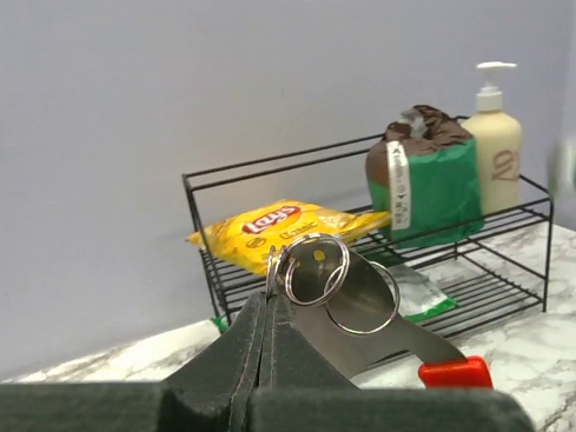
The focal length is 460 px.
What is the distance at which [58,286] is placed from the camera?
25.30 inches

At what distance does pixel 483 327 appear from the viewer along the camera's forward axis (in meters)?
0.61

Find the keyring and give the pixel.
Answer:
(316, 271)

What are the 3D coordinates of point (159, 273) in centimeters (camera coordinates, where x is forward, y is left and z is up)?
(68.8, 19.2, -8.7)

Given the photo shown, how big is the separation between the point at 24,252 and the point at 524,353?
66.0 cm

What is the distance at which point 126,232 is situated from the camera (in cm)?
65.3

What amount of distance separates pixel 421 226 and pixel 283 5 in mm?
351

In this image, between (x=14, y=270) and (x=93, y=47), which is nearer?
(x=93, y=47)

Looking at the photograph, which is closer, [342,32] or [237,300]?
[237,300]

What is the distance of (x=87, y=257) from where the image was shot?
64.4 cm

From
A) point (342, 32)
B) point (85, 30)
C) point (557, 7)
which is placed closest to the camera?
point (85, 30)

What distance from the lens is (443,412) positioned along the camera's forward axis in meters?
0.03

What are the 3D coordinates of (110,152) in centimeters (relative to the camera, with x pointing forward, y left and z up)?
(61.4, 23.4, 8.3)

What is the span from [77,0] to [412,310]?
0.54 metres

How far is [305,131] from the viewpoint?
2.289 feet

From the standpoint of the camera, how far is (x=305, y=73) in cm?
67.2

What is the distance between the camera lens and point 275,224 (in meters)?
0.58

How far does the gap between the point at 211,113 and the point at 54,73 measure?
196mm
